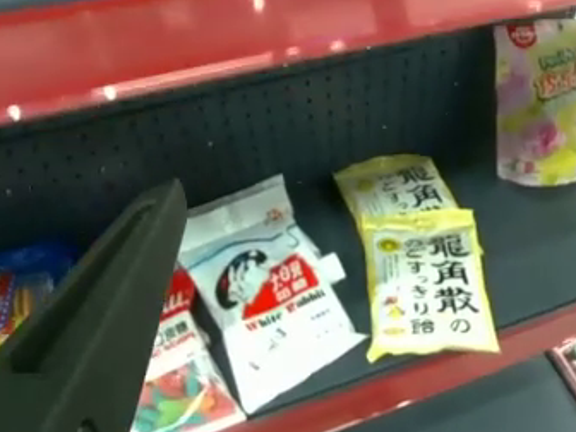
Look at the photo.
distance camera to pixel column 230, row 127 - 64.8 cm
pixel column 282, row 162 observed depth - 69.6 cm
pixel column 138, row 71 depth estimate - 24.0 cm
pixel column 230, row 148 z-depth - 66.5 cm
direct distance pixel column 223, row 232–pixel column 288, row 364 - 16.1 cm
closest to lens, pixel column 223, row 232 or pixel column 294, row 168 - pixel column 223, row 232
